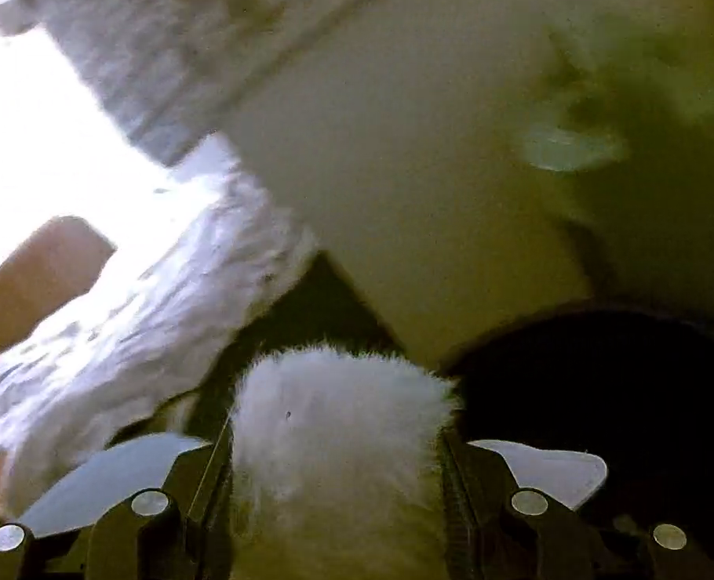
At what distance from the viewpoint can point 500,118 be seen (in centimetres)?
46.4

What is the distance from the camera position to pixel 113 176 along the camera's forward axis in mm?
2410

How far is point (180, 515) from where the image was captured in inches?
2.91

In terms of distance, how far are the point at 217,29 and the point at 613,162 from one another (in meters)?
1.87

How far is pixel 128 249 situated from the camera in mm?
2577

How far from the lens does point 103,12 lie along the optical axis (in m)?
1.73

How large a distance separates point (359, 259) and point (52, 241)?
2.63m

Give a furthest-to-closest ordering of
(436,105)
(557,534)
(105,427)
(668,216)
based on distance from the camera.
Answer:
1. (105,427)
2. (436,105)
3. (668,216)
4. (557,534)

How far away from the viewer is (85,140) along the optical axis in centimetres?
228.8

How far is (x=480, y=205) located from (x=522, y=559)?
50.4 centimetres

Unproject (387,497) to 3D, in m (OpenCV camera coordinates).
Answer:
(0.007, 0.042, 0.093)

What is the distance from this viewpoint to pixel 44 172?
2546 millimetres

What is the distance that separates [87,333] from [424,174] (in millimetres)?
2037

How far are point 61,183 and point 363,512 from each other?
3.19 m

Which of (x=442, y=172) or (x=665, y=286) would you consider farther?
(x=442, y=172)

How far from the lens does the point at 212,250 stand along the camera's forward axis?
1.50m

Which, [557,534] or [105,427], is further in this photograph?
[105,427]

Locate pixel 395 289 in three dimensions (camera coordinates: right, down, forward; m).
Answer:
(0.054, -0.001, 0.669)

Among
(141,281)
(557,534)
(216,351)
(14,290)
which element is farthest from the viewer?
(14,290)

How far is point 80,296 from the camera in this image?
2.50 metres

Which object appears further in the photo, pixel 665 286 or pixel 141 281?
pixel 141 281

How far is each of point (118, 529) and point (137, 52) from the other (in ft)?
7.54

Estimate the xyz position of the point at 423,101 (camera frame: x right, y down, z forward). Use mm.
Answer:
(71, -197, 478)
